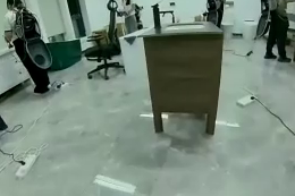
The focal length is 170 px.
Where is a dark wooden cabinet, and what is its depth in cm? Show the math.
Position in the image: (183, 73)
Endpoints: (149, 84), (220, 78)
Apparent span = sqrt((220 - 149)^2 + (84 - 78)^2) = 71 px
Real span: about 45.6 cm
Depth = focal length * real span / apparent span = 170 * 45.6 / 71 = 109.2 cm
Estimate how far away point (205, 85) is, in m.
1.043
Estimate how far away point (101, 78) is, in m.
2.523
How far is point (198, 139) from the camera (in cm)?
122.7
